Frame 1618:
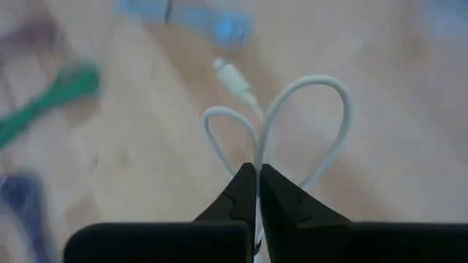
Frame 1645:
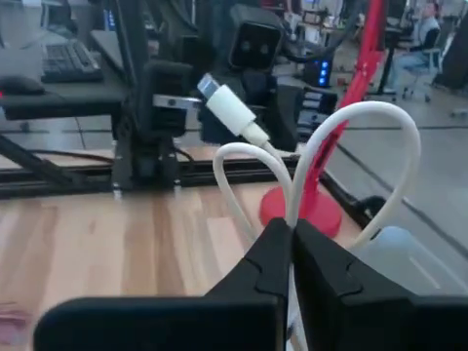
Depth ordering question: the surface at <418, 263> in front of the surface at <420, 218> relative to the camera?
Yep.
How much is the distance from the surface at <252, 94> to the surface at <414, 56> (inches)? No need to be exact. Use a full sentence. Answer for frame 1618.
distance from the surface at <252, 94> to the surface at <414, 56> is roughly 6 in
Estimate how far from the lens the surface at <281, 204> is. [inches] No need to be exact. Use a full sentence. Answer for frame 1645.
The distance from the camera to the surface at <281, 204> is 23 in.
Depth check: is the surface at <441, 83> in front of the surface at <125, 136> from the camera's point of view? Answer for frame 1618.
Yep.
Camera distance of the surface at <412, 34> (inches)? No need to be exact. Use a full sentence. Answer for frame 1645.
The surface at <412, 34> lies at roughly 185 in from the camera.
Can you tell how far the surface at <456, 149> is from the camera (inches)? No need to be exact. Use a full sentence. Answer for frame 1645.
The surface at <456, 149> has a depth from the camera of 137 in.
